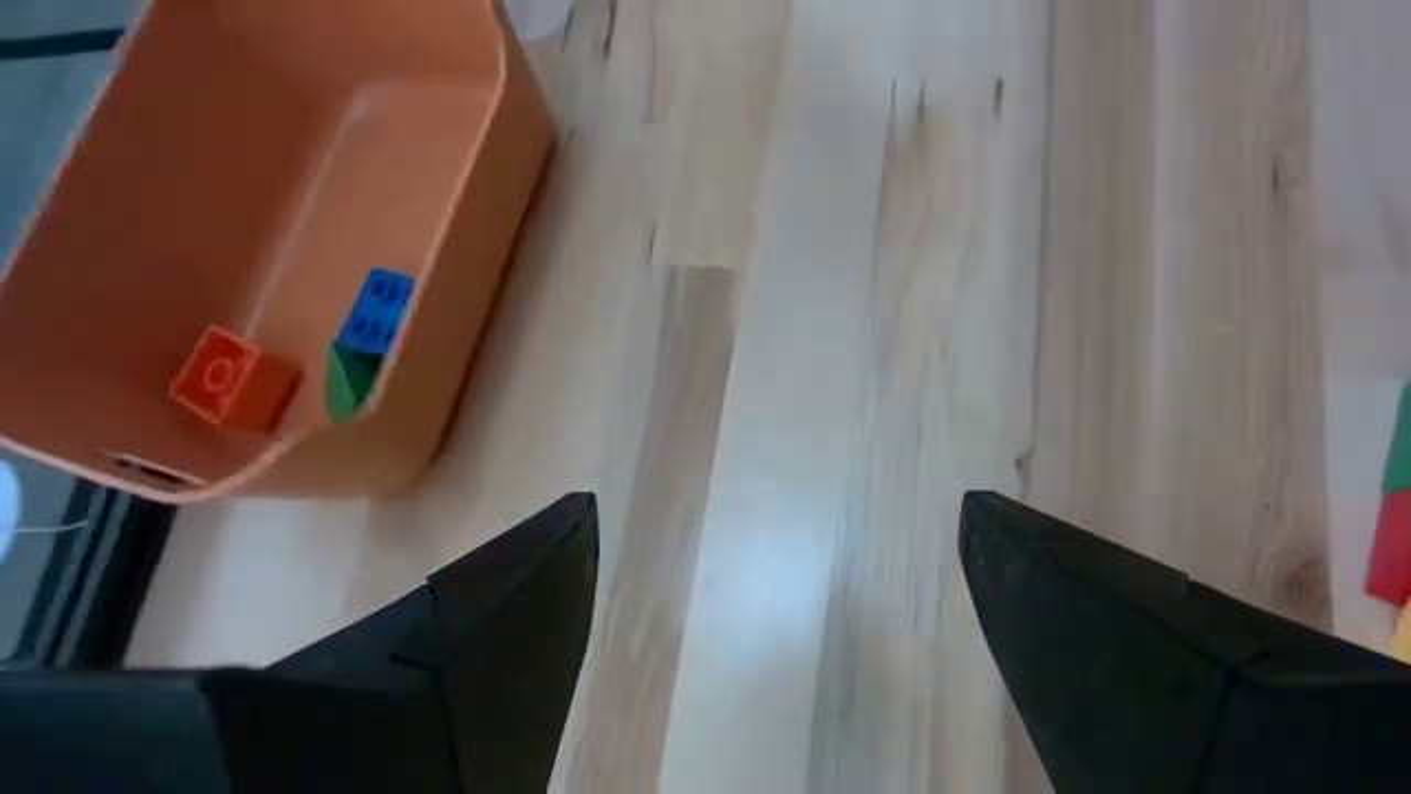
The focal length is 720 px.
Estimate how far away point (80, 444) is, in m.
0.231
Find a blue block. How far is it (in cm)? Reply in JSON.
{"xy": [375, 318], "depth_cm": 26.6}
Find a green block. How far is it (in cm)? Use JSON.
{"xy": [356, 367], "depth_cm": 25.9}
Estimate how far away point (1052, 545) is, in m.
0.084
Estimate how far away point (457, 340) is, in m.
0.257
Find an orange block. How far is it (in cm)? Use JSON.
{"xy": [232, 384], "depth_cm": 27.6}
